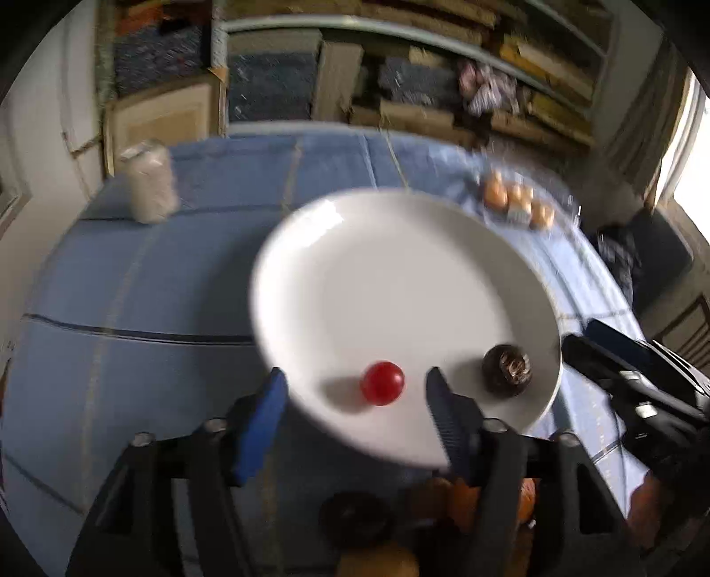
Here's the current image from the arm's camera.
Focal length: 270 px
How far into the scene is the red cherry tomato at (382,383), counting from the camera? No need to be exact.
Around 15 centimetres.

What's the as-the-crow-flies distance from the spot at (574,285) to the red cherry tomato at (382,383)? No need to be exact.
Straight line: 33 centimetres.

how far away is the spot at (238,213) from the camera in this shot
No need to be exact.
27 centimetres, roughly.

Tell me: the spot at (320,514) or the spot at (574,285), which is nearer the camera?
Should be the spot at (320,514).

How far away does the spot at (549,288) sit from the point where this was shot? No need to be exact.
That's 28 centimetres.

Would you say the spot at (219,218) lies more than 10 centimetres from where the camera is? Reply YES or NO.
YES.

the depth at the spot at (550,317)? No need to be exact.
Depth: 20 centimetres.

